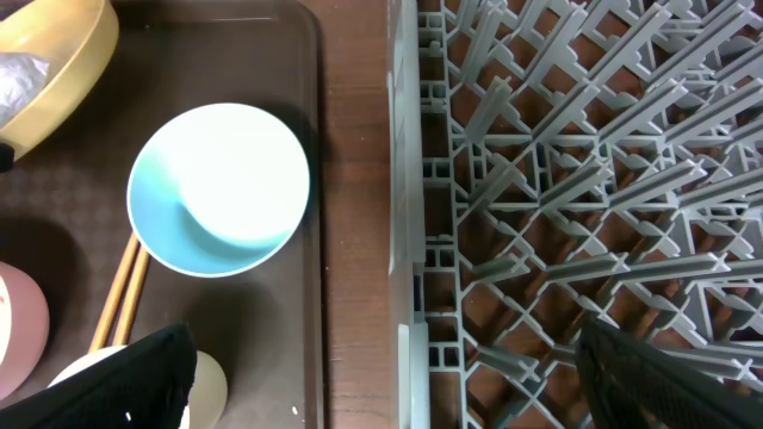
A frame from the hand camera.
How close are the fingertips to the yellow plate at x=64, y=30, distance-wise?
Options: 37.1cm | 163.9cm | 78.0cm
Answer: 37.1cm
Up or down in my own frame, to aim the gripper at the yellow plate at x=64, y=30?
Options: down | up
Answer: up
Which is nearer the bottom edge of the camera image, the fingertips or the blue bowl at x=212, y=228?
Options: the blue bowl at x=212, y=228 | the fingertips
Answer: the fingertips
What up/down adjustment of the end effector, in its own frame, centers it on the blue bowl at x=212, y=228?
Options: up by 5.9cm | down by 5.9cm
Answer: down by 5.9cm
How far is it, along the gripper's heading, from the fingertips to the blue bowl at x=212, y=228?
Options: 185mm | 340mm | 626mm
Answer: 185mm
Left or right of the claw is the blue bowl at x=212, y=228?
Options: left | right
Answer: left
